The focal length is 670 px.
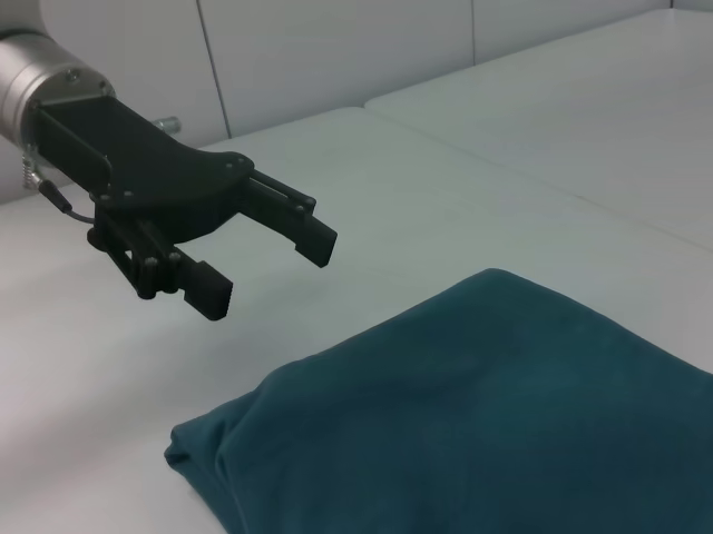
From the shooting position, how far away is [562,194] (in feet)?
1.991

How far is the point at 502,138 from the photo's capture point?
2.440 feet

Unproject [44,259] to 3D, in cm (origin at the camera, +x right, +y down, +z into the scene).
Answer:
(-29.9, -0.9, 64.0)

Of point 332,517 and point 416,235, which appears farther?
point 416,235

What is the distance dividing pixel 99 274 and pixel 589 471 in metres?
0.445

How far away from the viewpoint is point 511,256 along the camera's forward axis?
0.527 m

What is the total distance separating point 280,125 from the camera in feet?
3.000

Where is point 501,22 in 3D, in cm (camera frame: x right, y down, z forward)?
(20.5, -36.4, 100.3)

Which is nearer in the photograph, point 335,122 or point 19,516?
point 19,516

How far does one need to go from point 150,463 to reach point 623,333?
296 millimetres

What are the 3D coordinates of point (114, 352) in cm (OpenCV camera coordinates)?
(-18.1, 6.0, 49.4)

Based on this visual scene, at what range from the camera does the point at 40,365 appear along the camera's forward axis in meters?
0.490

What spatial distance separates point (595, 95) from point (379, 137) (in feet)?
0.870

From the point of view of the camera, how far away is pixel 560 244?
0.532 metres

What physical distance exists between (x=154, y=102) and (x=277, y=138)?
15.7cm

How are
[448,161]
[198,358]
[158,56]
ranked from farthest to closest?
[158,56] > [448,161] > [198,358]

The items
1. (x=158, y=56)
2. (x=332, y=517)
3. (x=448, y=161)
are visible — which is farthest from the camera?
(x=158, y=56)

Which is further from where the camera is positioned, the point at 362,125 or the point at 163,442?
the point at 362,125

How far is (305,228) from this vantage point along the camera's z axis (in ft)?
1.256

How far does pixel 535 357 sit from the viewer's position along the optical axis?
41.0cm

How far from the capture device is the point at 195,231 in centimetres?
35.9

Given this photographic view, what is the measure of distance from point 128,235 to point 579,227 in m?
0.364

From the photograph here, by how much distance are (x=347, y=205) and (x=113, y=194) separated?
341mm
